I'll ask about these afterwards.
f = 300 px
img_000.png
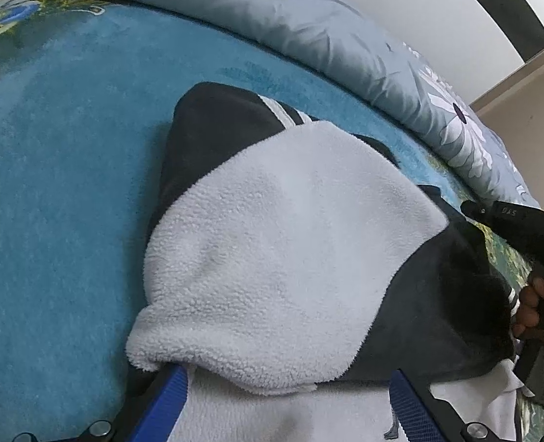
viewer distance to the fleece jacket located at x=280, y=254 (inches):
5.2
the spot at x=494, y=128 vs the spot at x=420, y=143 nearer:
spot at x=420, y=143
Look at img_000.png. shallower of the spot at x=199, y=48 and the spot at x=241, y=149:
spot at x=241, y=149
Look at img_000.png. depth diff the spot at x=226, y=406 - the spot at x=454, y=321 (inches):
-3.4
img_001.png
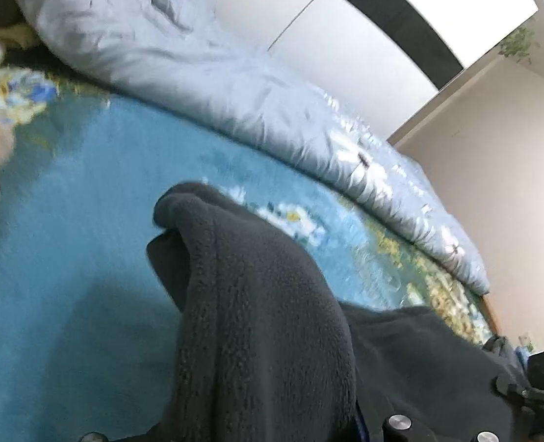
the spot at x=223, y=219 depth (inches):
4.3
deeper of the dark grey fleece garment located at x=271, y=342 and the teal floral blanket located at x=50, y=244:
teal floral blanket
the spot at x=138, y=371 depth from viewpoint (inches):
7.8
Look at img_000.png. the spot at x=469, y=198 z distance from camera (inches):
18.2
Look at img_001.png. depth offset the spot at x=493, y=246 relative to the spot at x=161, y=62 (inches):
61.7
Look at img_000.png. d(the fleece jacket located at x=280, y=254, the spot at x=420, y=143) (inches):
16.7
